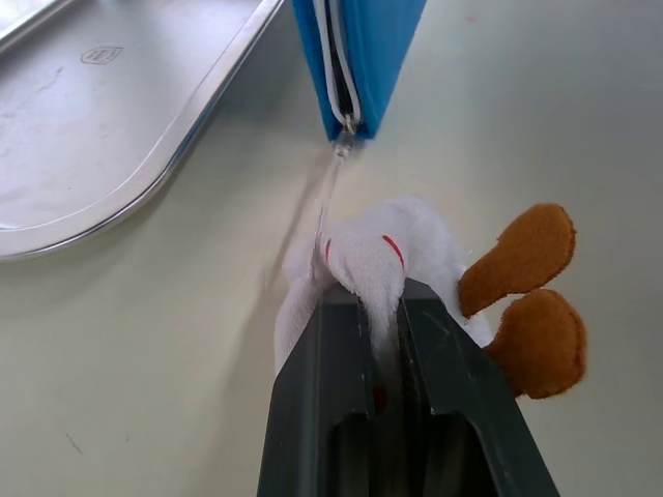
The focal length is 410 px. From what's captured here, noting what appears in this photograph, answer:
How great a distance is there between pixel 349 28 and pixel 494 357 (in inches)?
4.39

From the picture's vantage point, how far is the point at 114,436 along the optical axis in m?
0.112

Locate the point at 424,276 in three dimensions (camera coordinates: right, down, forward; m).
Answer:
(0.022, 0.007, 0.097)

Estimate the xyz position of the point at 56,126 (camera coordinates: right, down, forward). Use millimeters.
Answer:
(-147, -63, 213)

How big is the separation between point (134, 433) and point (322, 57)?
0.435 ft

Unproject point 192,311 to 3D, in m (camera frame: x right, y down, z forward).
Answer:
(-0.046, 0.021, 0.134)

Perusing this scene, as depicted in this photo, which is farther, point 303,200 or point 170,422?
point 303,200

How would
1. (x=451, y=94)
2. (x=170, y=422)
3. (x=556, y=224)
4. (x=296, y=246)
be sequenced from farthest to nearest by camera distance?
1. (x=451, y=94)
2. (x=296, y=246)
3. (x=170, y=422)
4. (x=556, y=224)

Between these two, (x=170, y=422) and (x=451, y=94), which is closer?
(x=170, y=422)

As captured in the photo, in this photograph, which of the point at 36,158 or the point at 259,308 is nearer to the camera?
the point at 259,308

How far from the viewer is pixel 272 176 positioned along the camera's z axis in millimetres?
169

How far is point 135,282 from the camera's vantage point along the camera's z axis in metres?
0.141

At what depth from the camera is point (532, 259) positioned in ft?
0.251

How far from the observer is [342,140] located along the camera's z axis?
0.177m

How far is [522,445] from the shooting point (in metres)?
0.057

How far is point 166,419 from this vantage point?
0.113 m

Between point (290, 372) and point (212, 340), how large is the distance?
0.069 metres

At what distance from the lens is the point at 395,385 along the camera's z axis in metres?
0.072

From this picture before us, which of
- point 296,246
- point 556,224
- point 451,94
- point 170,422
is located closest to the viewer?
point 556,224

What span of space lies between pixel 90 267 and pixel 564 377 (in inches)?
5.84

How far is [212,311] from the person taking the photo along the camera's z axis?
0.437 ft

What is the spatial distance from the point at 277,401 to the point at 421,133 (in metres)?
0.141
